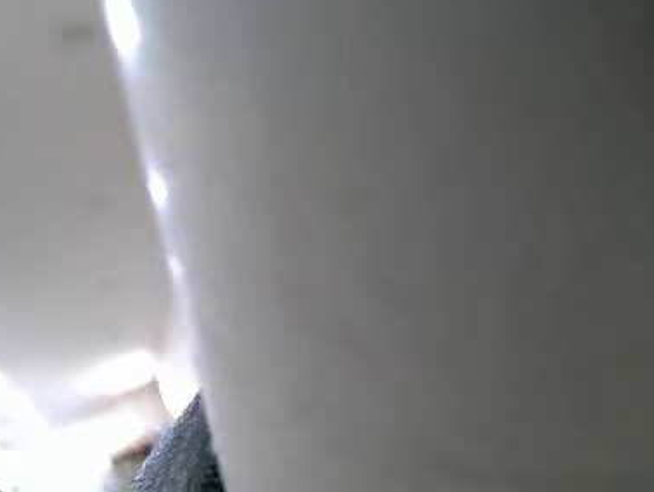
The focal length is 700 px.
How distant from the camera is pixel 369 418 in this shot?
0.06 m

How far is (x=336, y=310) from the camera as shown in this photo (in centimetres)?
5.2

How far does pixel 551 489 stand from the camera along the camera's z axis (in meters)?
0.05

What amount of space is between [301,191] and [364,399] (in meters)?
0.02

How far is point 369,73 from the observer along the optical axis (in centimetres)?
4.5

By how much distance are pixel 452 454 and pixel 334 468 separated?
0.034ft

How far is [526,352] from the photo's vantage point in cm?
4.9

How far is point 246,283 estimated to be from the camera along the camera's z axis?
56 millimetres

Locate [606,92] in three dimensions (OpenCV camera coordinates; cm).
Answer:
(1.7, -0.9, 4.1)

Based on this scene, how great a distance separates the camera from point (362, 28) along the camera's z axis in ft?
0.14

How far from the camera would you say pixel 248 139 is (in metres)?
0.05

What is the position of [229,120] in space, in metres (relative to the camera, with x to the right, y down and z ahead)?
(-0.007, -0.009, 0.052)

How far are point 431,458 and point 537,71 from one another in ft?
0.10

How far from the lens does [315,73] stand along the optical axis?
4.7 cm

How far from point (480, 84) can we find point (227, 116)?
0.02 m

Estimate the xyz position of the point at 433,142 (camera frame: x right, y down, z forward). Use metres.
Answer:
(0.007, -0.007, 0.045)
